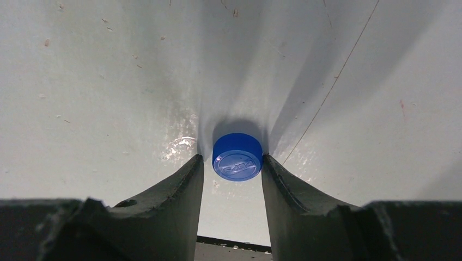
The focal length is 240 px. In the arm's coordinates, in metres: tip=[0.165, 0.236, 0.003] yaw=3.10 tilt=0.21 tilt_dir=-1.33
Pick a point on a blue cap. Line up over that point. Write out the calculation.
Blue cap: pixel (238, 150)
Spot straight below the gripper: (231, 158)
Offset right in the picture ≈ 0.004 m
Offset up in the picture ≈ 0.017 m
Picture right, in the arm's axes = (cos(yaw), sin(yaw)) = (cos(3.10), sin(3.10)) = (-0.999, 0.042)
Picture up, in the arm's axes = (-sin(yaw), cos(yaw)) = (-0.042, -0.999)
Move = offset right · picture right + offset up · picture up = 0.004 · (-0.999, 0.042) + 0.017 · (-0.042, -0.999) = (-0.005, -0.017) m
New position = tip + move = (0.165, 0.236) + (-0.005, -0.017) = (0.160, 0.219) m
Length of the move = √((-0.005)² + (-0.017)²) = 0.018 m
Already lined up (within 0.02 m)? 0.018 < 0.02, so yes
